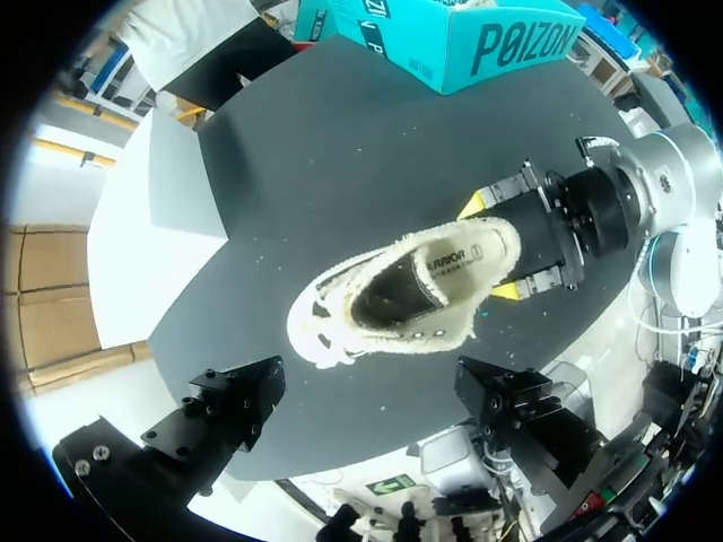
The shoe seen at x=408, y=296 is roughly 0.08 m across.
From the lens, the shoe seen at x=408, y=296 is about 0.19 m away.
